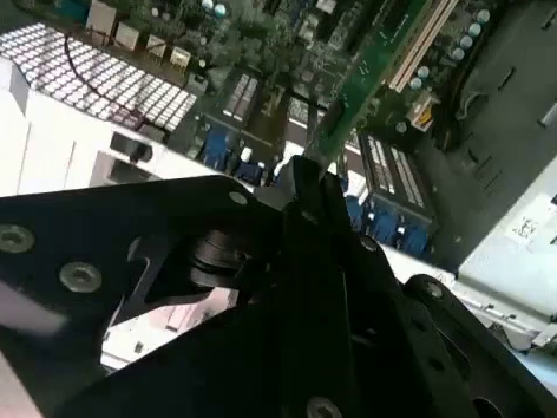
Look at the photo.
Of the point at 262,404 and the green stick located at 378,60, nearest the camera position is the point at 262,404.
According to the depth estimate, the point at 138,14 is 328 millimeters from the camera.
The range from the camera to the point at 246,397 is 69 millimeters.
